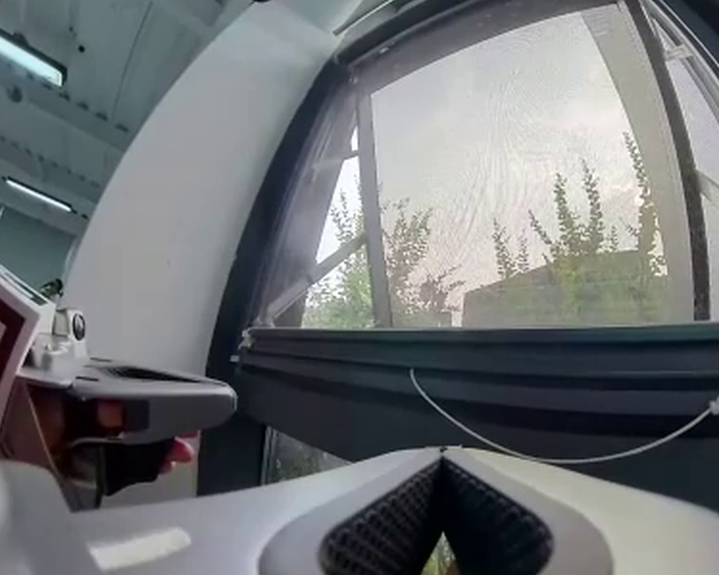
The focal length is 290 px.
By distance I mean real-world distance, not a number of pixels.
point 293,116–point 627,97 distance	680 mm
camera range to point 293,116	629 mm
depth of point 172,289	455 mm
